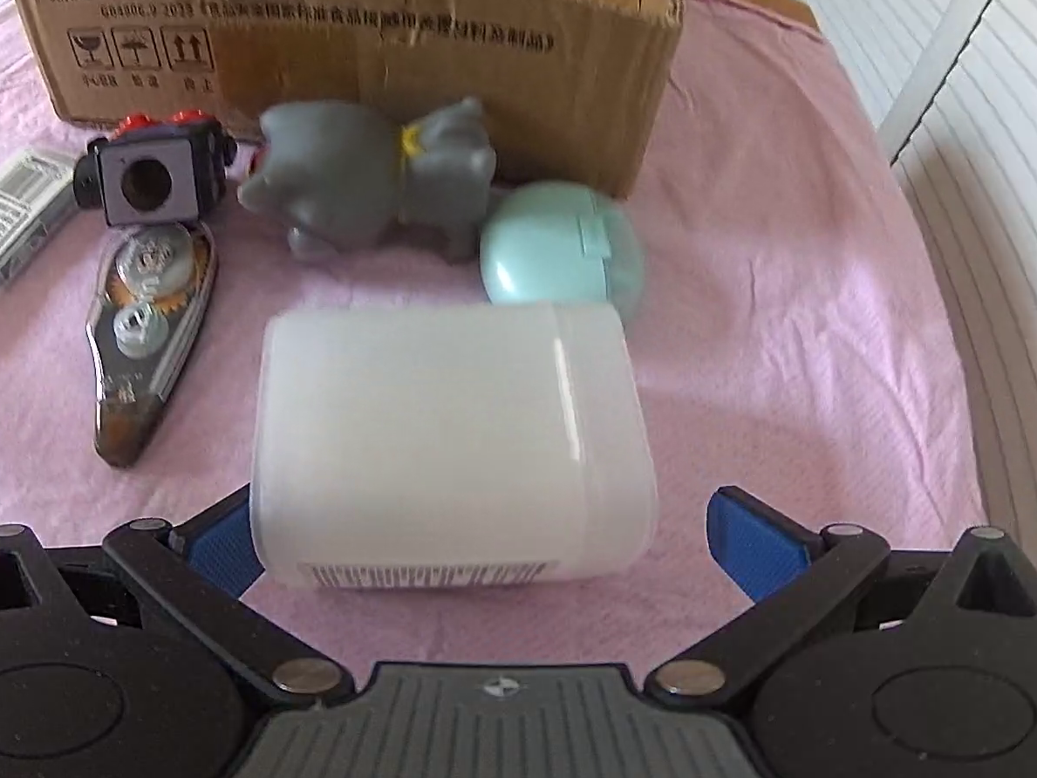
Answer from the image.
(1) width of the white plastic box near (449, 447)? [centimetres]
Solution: 8.4
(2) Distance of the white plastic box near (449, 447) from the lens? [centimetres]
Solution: 12.9
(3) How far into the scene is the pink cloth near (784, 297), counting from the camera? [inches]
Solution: 8.6
